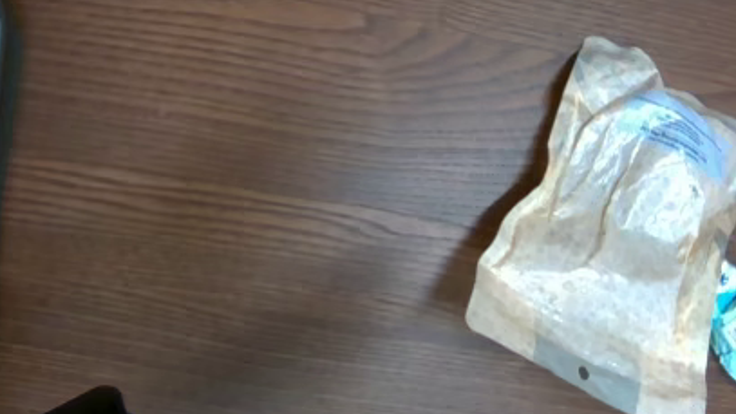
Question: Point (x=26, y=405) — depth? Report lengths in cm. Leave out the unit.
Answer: 36.3

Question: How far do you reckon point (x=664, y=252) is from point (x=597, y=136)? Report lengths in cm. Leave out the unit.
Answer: 8.0

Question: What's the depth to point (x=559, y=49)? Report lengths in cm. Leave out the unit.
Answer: 38.3

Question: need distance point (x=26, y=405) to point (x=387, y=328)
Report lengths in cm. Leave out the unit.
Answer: 21.9

